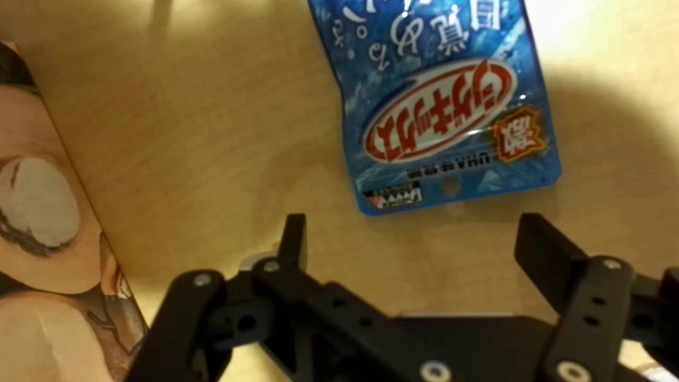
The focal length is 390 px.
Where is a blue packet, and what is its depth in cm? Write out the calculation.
Location: (449, 131)
Endpoints: (343, 108), (540, 71)
Size in pixels = √((540 − 343)² + (108 − 71)²) = 200 px
Actual size ≈ 7.9 cm
Depth = focal length × actual size ÷ size in pixels = 390 × 7.9 ÷ 200 = 15.4 cm
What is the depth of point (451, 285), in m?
0.189
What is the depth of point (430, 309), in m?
0.195
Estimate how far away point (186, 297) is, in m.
0.100
